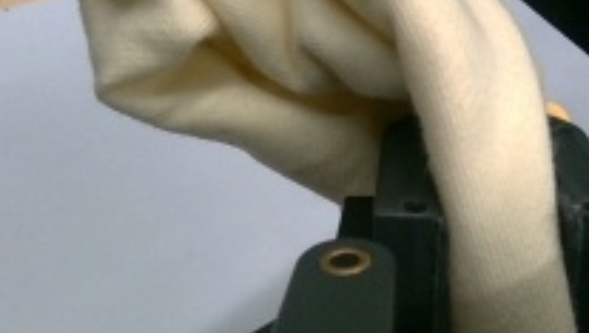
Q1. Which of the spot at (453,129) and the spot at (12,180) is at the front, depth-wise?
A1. The spot at (453,129) is the nearer one.

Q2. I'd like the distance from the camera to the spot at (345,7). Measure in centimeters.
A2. Estimated at 9.0 cm.

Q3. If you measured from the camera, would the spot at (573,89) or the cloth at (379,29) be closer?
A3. The cloth at (379,29), I think.

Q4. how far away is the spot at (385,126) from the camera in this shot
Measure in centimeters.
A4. Around 10.4 cm.

